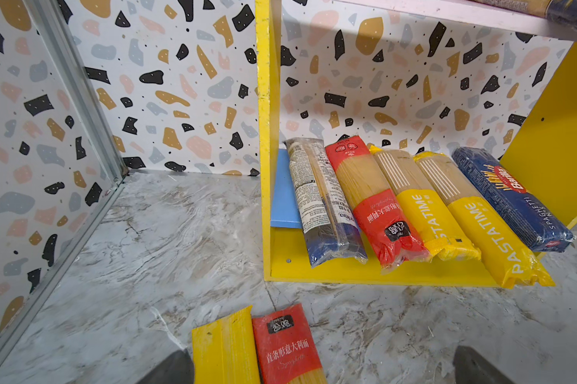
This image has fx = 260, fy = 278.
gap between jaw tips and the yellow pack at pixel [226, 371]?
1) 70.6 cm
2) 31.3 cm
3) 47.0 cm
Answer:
2) 31.3 cm
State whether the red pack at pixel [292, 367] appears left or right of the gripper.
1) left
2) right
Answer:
1) left
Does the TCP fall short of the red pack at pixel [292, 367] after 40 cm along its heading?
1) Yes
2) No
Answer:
2) No
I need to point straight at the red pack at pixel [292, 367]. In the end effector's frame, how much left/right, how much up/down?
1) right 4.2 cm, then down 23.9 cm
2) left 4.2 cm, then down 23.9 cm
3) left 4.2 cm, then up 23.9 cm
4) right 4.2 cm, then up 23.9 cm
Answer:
2) left 4.2 cm, then down 23.9 cm
